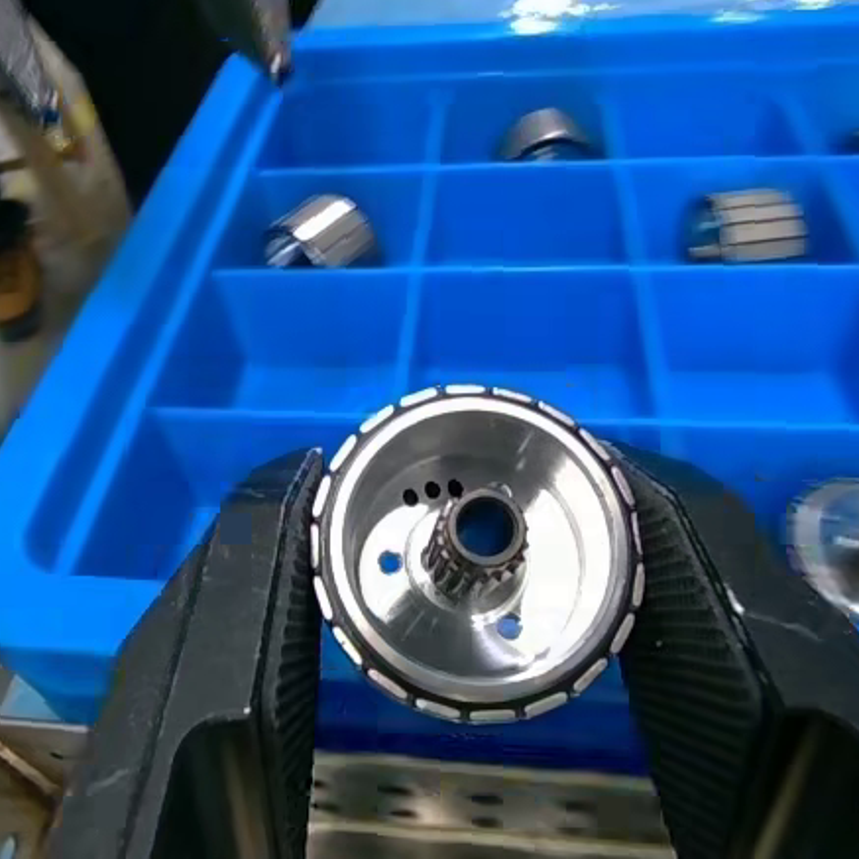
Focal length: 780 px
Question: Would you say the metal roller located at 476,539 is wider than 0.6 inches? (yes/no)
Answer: Yes.

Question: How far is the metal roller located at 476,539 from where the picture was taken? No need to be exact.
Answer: 3 inches.

